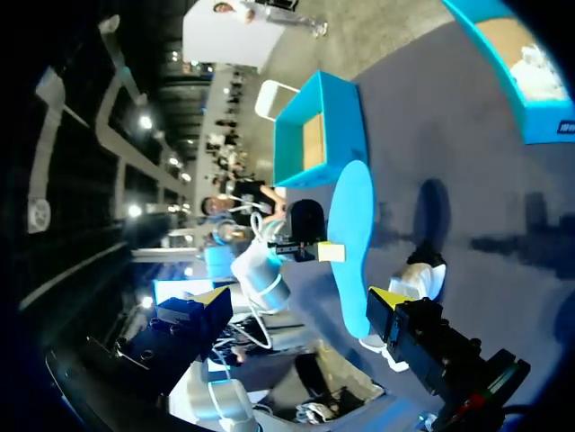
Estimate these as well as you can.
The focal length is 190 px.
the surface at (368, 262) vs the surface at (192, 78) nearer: The surface at (368, 262).
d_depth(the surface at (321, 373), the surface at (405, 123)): 67.6 inches.
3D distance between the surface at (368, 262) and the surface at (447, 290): 9.4 inches.
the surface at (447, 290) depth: 10.9 inches.
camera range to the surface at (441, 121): 10.4 inches.
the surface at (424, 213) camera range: 13.2 inches.
